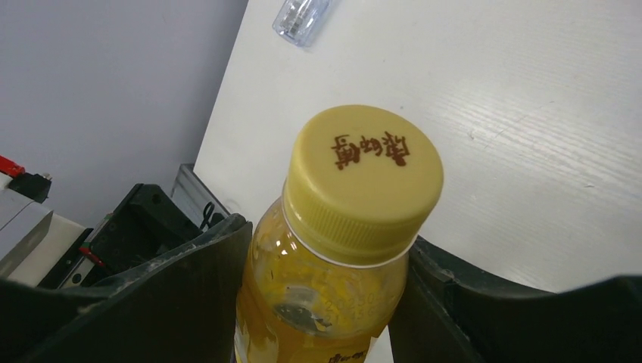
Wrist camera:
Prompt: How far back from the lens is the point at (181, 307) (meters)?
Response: That's 0.074 meters.

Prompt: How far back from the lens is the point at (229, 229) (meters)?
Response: That's 0.120 meters.

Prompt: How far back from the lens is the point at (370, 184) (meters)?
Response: That's 0.072 meters.

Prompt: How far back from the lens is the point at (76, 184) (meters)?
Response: That's 0.636 meters.

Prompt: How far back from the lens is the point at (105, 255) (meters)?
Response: That's 0.214 meters.

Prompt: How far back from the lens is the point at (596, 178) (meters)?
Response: That's 0.272 meters.

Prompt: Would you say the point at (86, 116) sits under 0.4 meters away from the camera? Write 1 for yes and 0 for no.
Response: 0

